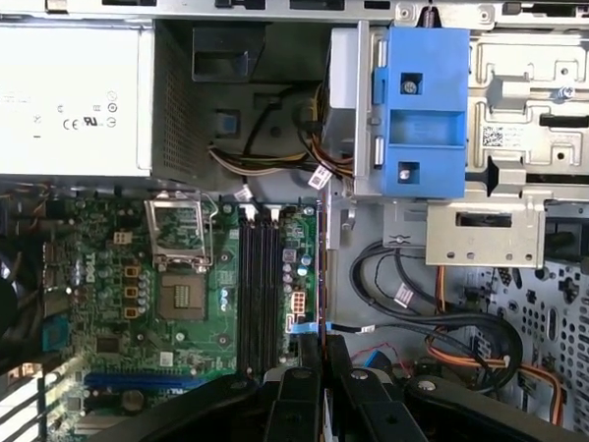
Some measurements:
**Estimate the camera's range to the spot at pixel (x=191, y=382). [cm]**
It's roughly 35 centimetres from the lens.

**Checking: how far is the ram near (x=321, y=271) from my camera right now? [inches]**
14 inches.

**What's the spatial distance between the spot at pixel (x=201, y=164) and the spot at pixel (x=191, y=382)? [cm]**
Around 20 centimetres.

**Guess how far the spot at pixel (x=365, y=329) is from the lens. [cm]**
Approximately 35 centimetres.

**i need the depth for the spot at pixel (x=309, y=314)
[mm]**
Close to 344 millimetres.

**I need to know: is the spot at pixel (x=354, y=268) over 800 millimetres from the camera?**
No.

